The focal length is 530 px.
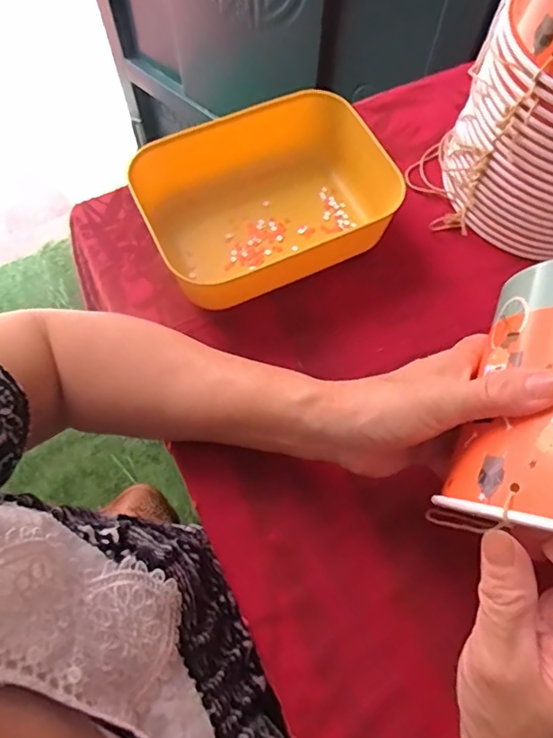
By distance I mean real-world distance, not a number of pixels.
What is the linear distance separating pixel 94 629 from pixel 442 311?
0.33 meters

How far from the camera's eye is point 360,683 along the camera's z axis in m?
0.32

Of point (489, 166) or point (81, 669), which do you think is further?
point (489, 166)

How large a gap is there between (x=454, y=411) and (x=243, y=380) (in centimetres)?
12.4

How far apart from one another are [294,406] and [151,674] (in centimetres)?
15.8

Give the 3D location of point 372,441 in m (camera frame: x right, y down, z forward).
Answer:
(0.052, 0.039, 0.288)

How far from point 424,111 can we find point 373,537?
0.40 metres

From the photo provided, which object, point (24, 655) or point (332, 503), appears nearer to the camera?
point (24, 655)

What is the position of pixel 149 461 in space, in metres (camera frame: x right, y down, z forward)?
(-0.286, 0.207, 1.188)

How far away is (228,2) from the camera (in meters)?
0.79

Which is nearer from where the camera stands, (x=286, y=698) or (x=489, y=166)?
(x=286, y=698)

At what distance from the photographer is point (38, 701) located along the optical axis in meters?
0.21

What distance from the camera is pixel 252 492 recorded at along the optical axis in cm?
36.3

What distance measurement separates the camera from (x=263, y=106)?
432mm

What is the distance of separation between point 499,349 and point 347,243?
15.8 centimetres

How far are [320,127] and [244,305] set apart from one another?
0.18 metres

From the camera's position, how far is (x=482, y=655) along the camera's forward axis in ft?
0.75

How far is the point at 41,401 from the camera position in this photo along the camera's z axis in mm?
345

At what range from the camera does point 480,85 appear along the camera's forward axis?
1.294ft

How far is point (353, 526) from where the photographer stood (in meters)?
0.36

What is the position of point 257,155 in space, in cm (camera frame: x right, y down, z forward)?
(-1.7, -18.8, 46.4)

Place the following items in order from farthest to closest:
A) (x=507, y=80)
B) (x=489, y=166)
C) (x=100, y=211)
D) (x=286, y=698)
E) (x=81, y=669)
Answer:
(x=100, y=211), (x=489, y=166), (x=507, y=80), (x=286, y=698), (x=81, y=669)

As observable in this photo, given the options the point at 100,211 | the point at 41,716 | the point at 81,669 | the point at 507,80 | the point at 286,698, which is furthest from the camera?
the point at 100,211
